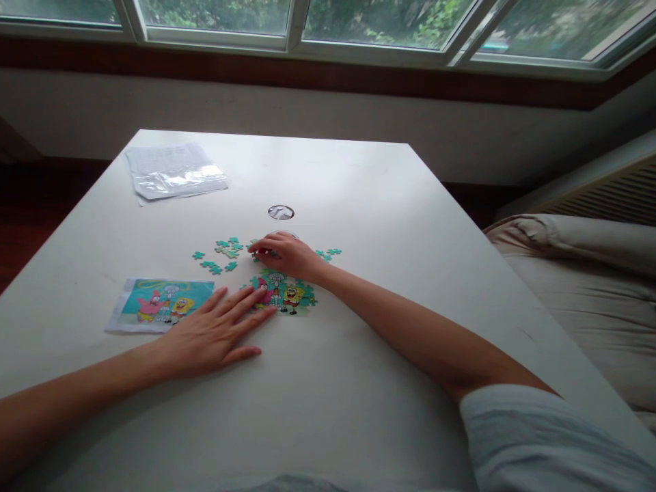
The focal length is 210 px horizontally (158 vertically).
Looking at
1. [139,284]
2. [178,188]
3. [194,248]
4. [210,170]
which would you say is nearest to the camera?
[139,284]

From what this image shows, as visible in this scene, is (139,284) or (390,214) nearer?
(139,284)

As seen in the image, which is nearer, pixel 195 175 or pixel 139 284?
pixel 139 284

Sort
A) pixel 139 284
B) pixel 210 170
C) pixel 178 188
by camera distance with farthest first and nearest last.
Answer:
pixel 210 170
pixel 178 188
pixel 139 284

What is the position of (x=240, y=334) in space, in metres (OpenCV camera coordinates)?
(-0.118, 0.167, 0.280)

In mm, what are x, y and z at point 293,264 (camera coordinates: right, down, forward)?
(-54, 39, 342)

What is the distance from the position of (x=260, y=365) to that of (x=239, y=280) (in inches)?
6.44

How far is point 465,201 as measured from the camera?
190.7 centimetres

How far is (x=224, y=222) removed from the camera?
0.414 meters

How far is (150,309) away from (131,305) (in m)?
0.032

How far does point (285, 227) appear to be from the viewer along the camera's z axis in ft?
1.512

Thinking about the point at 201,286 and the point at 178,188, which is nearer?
the point at 201,286

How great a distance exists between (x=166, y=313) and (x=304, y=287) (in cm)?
23.2

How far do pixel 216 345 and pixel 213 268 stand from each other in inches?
6.41

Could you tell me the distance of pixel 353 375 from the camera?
319 millimetres

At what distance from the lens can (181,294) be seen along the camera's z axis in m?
0.300

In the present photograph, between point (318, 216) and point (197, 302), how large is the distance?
1.135ft

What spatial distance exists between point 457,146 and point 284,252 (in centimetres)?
191.0

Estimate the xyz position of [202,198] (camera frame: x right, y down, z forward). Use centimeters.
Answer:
(-28.5, -15.1, 43.8)

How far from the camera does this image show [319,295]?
1.249 feet

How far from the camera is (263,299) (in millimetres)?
338

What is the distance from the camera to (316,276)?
339 millimetres

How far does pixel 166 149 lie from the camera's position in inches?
20.12
